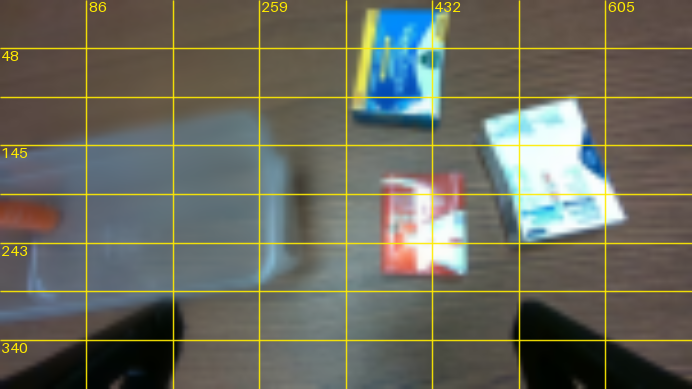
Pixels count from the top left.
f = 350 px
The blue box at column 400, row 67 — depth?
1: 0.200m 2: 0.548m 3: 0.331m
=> 3
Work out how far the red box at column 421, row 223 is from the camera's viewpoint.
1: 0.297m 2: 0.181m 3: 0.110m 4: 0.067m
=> 1
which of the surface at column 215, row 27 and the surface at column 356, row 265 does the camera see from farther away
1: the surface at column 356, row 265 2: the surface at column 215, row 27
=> 2
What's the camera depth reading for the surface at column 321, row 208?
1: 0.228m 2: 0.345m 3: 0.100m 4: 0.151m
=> 2
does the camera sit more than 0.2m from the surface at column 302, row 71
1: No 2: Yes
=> 2
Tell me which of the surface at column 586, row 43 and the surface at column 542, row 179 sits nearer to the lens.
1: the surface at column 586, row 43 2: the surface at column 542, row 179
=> 2
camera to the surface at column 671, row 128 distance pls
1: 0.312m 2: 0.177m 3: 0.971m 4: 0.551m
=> 1
